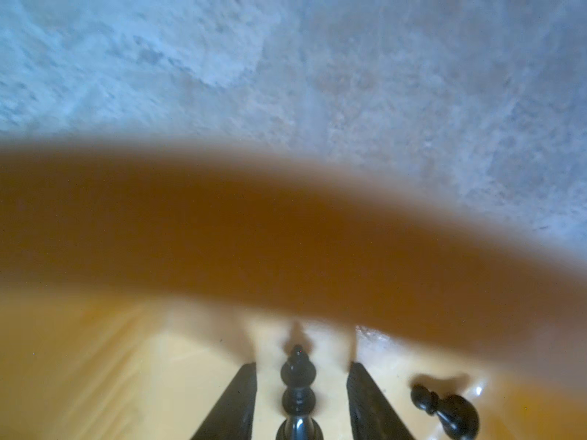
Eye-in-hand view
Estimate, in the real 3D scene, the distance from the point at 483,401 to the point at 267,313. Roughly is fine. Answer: roughly 10 cm
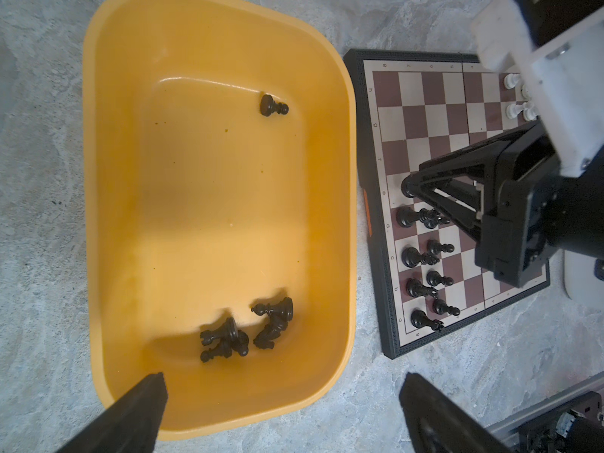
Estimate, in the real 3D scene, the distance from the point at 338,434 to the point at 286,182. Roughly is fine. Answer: roughly 25 cm
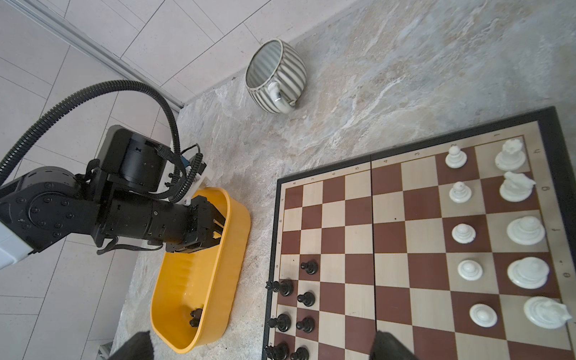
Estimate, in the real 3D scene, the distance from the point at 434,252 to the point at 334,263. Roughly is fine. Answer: roughly 10 cm
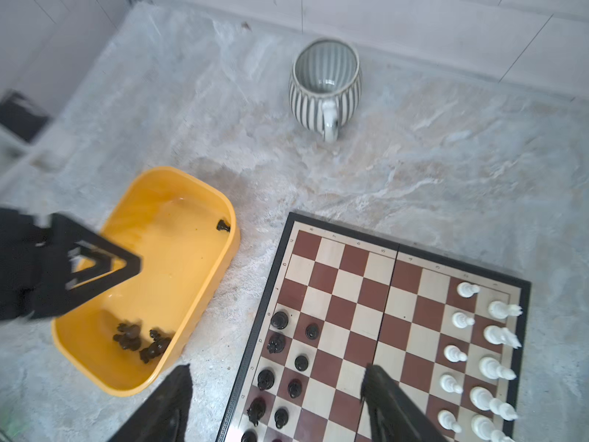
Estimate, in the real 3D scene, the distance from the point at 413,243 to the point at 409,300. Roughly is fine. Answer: roughly 7 cm
